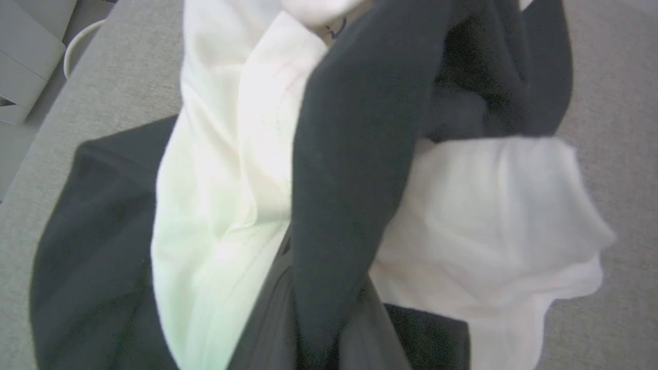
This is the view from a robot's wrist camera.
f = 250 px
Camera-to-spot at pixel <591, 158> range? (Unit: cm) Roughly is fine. Approx. 15cm
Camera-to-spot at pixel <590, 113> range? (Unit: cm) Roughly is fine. Approx. 17cm
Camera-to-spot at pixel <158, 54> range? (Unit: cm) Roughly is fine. Approx. 18cm
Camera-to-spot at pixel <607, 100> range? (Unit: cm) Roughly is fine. Approx. 17cm
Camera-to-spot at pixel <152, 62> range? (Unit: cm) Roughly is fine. Approx. 18cm
